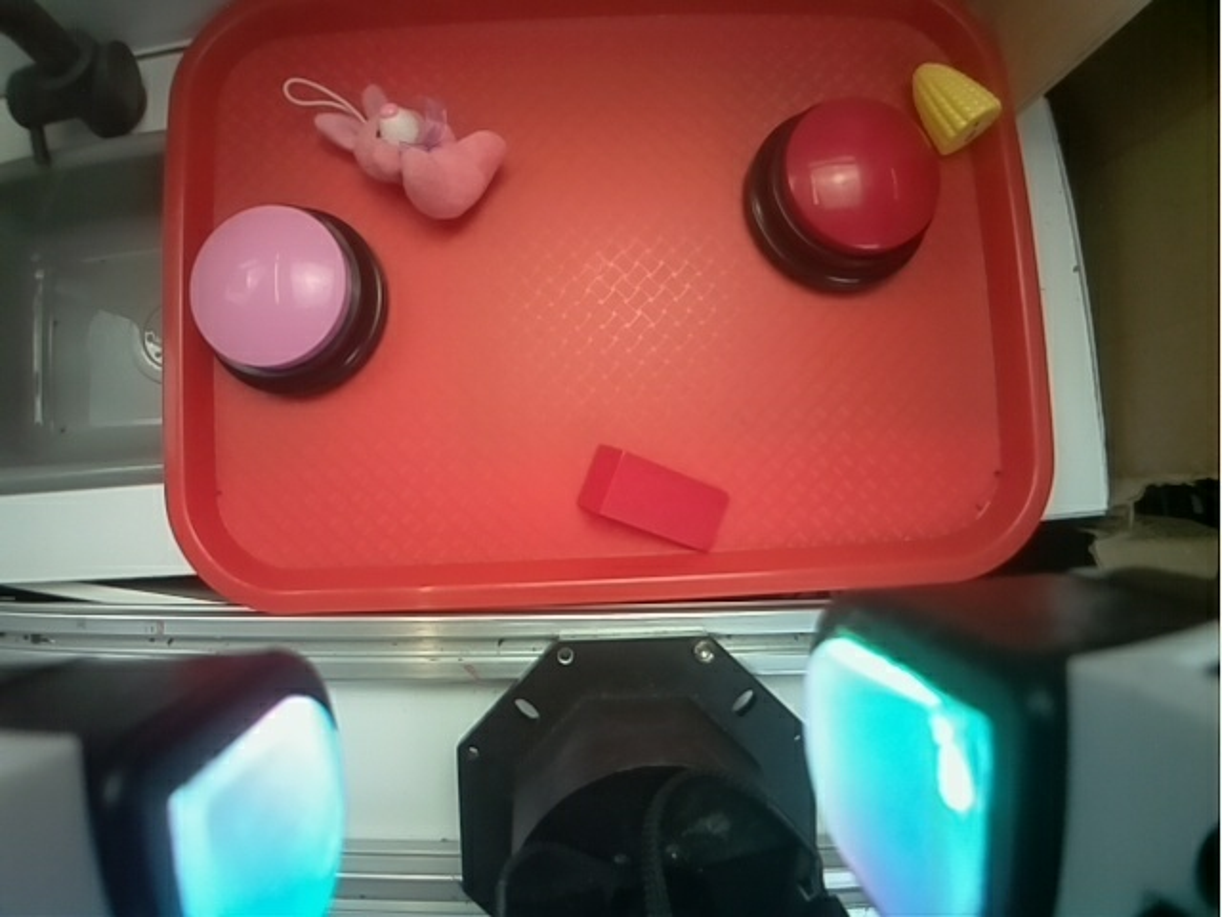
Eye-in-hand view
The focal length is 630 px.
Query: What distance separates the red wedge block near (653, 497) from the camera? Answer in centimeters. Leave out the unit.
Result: 28.4
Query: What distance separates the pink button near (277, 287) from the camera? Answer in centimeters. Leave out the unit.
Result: 26.1
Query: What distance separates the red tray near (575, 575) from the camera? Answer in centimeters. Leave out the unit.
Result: 28.5
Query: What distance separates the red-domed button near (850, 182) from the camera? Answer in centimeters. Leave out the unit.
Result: 26.8
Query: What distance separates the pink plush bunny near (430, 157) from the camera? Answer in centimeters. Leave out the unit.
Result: 26.6
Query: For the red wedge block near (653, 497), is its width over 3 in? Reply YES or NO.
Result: NO
